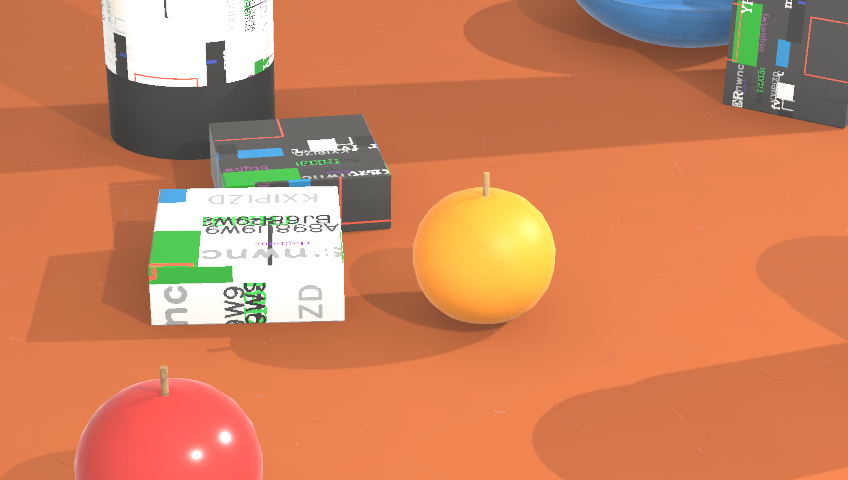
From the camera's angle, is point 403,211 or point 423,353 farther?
point 403,211

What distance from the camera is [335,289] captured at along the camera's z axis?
0.715 m

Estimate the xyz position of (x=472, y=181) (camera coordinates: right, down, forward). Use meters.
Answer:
(0.024, -0.029, 0.858)

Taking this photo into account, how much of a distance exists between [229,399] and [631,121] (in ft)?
1.397

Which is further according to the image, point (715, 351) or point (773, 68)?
point (773, 68)

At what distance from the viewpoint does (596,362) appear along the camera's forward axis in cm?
69.5

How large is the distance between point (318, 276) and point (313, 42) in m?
0.362

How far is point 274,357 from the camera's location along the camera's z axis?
2.278ft

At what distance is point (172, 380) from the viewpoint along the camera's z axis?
1.859 ft

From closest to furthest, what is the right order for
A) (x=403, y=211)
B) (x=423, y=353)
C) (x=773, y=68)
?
(x=423, y=353), (x=403, y=211), (x=773, y=68)

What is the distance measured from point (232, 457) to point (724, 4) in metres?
0.652

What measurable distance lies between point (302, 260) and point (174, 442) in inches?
7.13

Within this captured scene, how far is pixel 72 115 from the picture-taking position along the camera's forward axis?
93.1 centimetres

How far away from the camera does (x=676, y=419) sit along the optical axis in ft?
2.152

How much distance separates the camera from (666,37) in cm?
101.8

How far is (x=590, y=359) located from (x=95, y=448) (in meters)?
0.230

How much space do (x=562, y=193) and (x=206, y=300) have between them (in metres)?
0.214

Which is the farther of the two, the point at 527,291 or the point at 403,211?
the point at 403,211

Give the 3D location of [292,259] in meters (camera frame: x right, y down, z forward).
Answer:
(-0.055, 0.008, 0.711)

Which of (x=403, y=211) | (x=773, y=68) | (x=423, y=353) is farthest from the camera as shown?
(x=773, y=68)

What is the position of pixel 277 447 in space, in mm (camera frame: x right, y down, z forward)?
(-54, 77, 633)

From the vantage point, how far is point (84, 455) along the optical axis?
0.551 metres

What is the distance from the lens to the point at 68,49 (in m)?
1.027
